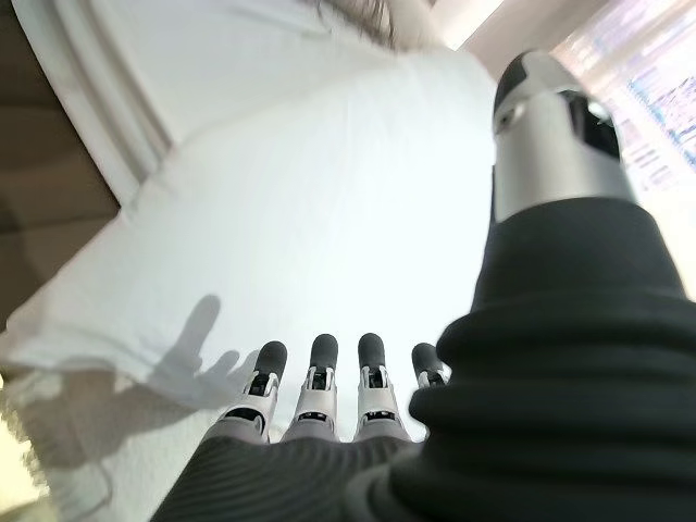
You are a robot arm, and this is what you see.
Prompt: Hey, which is nearer the camera, the duvet located at <305, 216> or the spot at <59, 117>?
Response: duvet located at <305, 216>

Prompt: Camera-to-spot at <34, 397> range in centimetres? Digits only.
Response: 30.9

Prompt: distance camera the spot at <211, 349>
Use centimetres. Digits only.
Response: 28.6

Prompt: Find the distance between the duvet located at <305, 216> and the spot at <211, 349>. Use centimetres. Digits only.
Response: 16.0

Prompt: Depth to the spot at <34, 394>, please. Use centimetres. Digits only.
Response: 30.9

